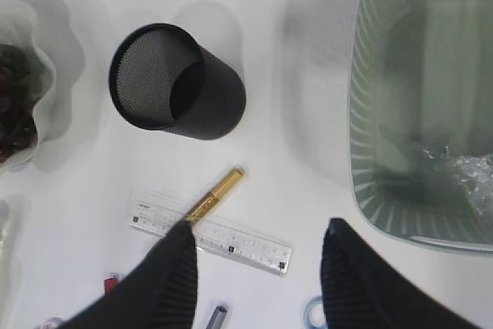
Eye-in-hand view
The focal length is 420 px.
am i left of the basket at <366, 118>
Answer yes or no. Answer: yes
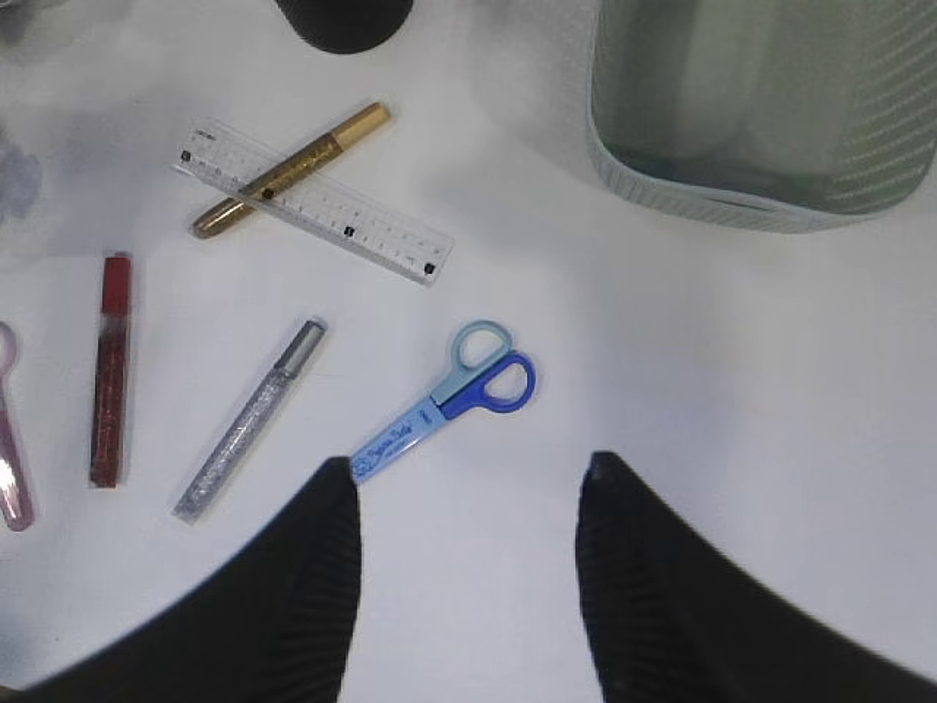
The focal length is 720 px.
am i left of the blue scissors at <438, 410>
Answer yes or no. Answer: no
